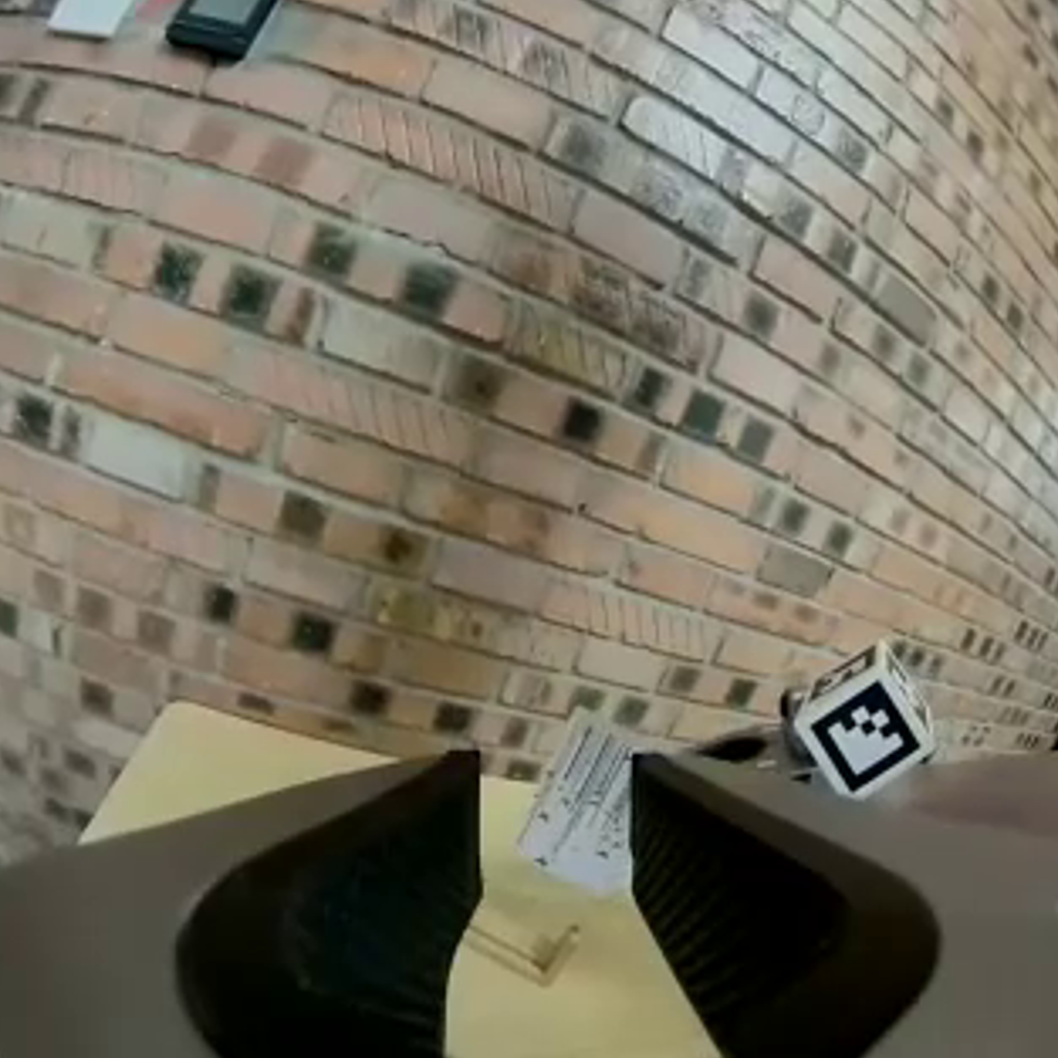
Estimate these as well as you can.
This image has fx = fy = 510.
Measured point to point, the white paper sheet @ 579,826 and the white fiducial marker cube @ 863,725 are 22.0 cm apart.
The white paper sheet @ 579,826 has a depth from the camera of 35.7 cm.
